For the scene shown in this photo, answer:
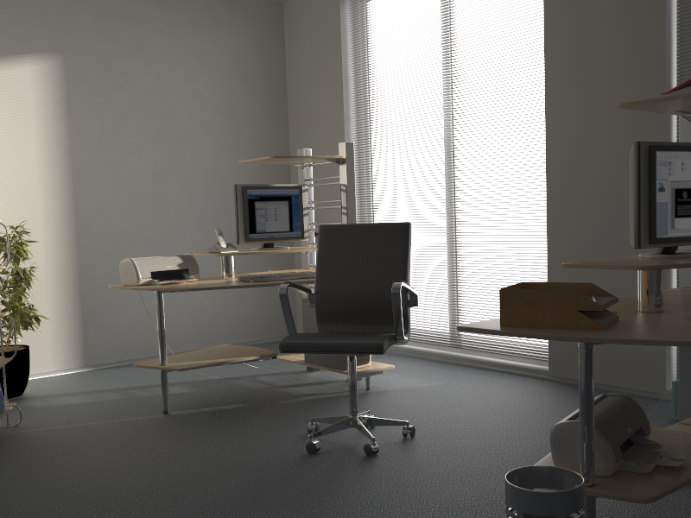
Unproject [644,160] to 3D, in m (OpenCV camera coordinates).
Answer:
(1.05, -0.35, 2.66)

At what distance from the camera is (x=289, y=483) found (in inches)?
123

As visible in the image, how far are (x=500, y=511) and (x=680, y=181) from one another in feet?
4.45

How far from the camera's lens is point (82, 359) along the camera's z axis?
5815 millimetres

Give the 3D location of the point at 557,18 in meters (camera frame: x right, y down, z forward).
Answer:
(1.28, -1.46, 4.64)

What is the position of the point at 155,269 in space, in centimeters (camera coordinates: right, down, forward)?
(-109, 6, 446)

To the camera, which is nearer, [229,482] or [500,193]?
[229,482]

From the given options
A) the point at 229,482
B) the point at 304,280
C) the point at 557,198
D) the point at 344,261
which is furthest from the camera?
the point at 557,198

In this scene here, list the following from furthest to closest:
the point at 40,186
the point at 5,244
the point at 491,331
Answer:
the point at 40,186, the point at 5,244, the point at 491,331

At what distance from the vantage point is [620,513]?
8.70 ft

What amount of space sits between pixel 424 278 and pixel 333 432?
2.36 metres

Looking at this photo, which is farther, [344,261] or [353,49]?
[353,49]

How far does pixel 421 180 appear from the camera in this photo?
590 centimetres

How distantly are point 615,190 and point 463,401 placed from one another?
1508mm

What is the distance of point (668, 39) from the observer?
4.13m

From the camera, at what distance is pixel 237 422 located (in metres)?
4.12

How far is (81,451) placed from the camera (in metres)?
3.70

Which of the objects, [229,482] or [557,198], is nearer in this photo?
[229,482]

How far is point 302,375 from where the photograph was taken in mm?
5278

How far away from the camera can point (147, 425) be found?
4.15 m

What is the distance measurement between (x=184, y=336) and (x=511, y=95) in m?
3.23

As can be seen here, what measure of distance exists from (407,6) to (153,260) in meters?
2.88

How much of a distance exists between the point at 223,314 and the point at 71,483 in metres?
3.33
